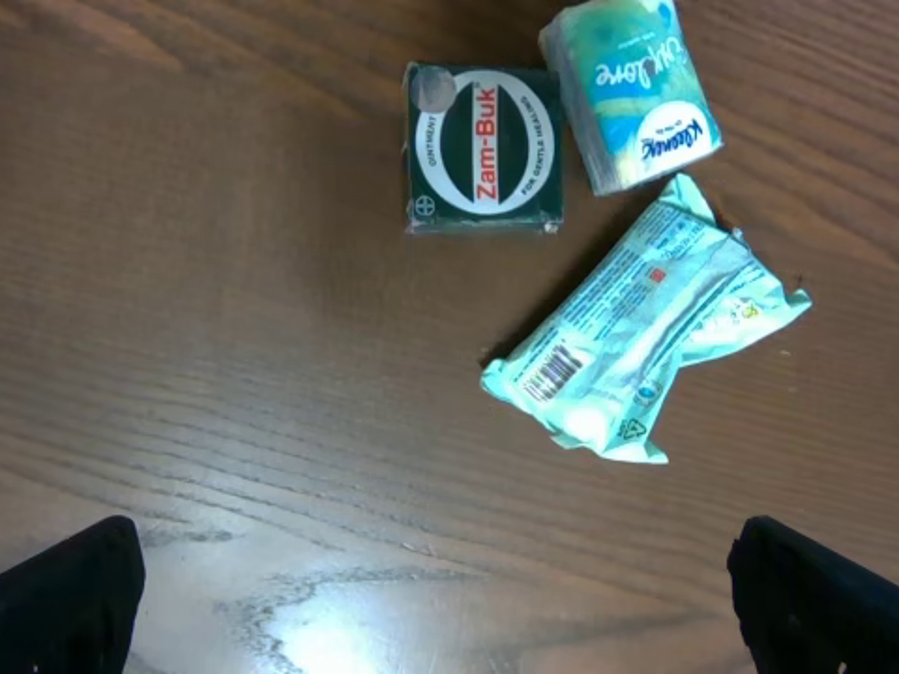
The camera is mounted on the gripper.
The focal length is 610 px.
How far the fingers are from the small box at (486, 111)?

Distance is 7.4 inches.

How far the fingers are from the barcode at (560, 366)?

Distance is 6.3 inches.

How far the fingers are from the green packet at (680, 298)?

Distance is 7.2 inches.

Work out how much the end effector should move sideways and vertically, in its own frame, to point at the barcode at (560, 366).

Move the gripper 2.0 inches right and 1.8 inches down.

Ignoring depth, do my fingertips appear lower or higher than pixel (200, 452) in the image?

In the image, the fingertips appear lower than pixel (200, 452).

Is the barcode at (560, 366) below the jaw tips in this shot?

No.

